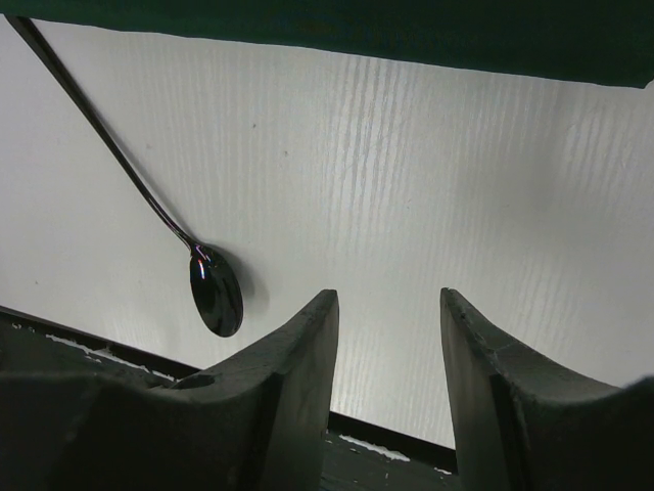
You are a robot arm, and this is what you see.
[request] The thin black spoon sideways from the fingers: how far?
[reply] Best guess: 9.9 centimeters left.
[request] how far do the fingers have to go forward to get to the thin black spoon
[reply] 5.9 centimeters or so.
